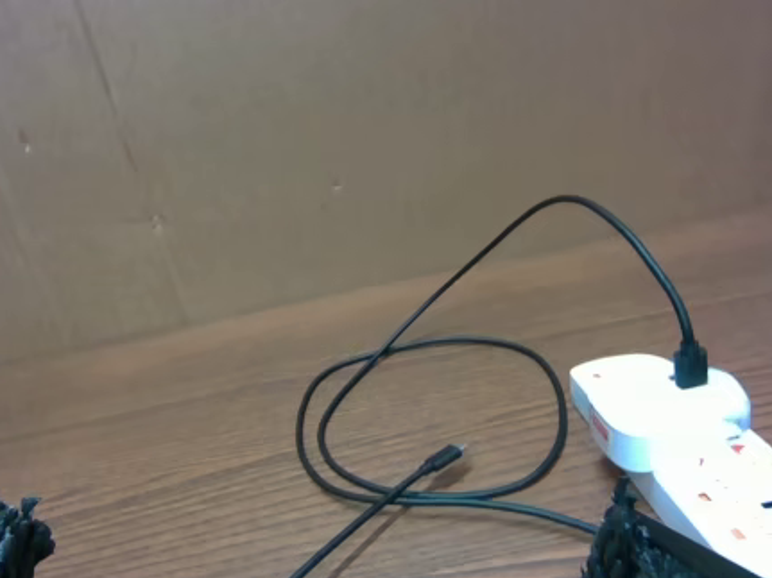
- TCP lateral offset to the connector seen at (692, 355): Right by 0.183 meters.
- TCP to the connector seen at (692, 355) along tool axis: 0.178 meters.
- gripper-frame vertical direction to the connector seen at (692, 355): Down.
